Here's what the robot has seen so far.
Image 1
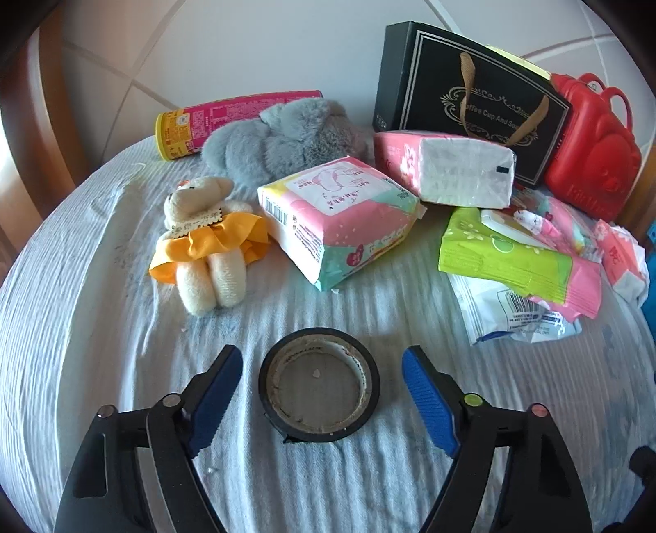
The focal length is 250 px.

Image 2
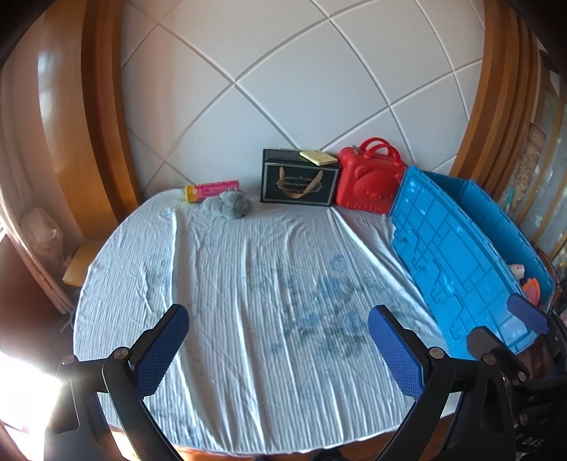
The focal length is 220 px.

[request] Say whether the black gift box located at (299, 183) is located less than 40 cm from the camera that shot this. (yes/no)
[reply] No.
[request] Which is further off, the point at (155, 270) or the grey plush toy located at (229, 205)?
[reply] The grey plush toy located at (229, 205).
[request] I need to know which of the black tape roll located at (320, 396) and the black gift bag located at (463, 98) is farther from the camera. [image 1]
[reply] The black gift bag.
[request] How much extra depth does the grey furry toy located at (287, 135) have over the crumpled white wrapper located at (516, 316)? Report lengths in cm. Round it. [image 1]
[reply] 6 cm.
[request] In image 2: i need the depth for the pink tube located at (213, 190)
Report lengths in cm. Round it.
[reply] 77 cm.
